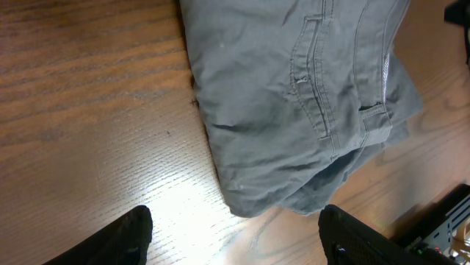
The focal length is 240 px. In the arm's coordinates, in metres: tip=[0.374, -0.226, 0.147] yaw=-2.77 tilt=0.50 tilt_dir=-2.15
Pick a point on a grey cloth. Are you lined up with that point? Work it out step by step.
Grey cloth: at (309, 99)
Spot straight below the gripper: (171, 141)
Gap right in the image ≈ 0.151 m
Gap up in the image ≈ 0.041 m
Image right, in the arm's axes = (cos(yaw), sin(yaw)) = (cos(-2.77), sin(-2.77)) = (-0.932, -0.363)
Image up, in the arm's axes = (-sin(yaw), cos(yaw)) = (0.363, -0.932)
Move = gap right * image right + gap up * image up = 0.151 * (-0.932, -0.363) + 0.041 * (0.363, -0.932) = (-0.126, -0.093) m
New position = tip + move = (0.374, -0.226) + (-0.126, -0.093) = (0.248, -0.319) m
Length of the move = sqrt((-0.126)^2 + (-0.093)^2) = 0.157 m
Lined up (within 0.02 m)? 0.157 >= 0.02, so no
